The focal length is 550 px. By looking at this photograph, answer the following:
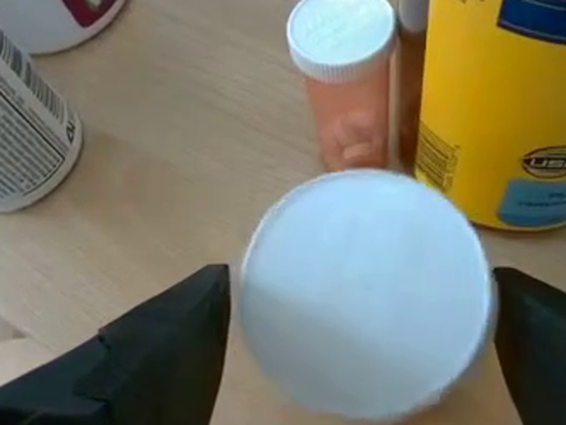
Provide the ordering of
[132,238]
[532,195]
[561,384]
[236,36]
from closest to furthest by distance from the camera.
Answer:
1. [561,384]
2. [532,195]
3. [132,238]
4. [236,36]

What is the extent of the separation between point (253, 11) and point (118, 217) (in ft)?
0.341

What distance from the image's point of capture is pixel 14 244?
208mm

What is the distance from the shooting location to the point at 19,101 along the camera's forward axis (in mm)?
189

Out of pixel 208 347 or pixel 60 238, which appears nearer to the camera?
pixel 208 347

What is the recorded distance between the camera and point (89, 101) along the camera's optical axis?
0.230 m

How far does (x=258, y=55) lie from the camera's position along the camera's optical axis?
8.78 inches

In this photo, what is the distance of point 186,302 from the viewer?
0.087 metres

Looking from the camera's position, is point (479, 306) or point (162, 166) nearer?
point (479, 306)

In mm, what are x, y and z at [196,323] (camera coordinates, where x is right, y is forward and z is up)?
(-13, 84, -16)

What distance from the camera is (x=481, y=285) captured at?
91 millimetres

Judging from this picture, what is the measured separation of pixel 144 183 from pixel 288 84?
0.067 m

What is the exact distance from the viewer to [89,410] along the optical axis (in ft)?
0.187

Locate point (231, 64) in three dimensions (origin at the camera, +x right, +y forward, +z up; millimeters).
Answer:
(-21, 223, 60)

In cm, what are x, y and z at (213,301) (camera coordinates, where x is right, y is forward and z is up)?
(-1.1, 9.2, -1.4)

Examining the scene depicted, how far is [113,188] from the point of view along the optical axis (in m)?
0.208

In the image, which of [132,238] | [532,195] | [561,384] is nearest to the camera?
[561,384]

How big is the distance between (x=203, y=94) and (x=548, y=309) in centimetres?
16.6

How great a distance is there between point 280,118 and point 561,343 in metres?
0.148

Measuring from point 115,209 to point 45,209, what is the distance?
0.093ft

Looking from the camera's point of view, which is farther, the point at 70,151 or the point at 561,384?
the point at 70,151

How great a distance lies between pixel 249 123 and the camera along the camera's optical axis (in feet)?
0.685

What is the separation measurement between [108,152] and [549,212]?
15.9 cm
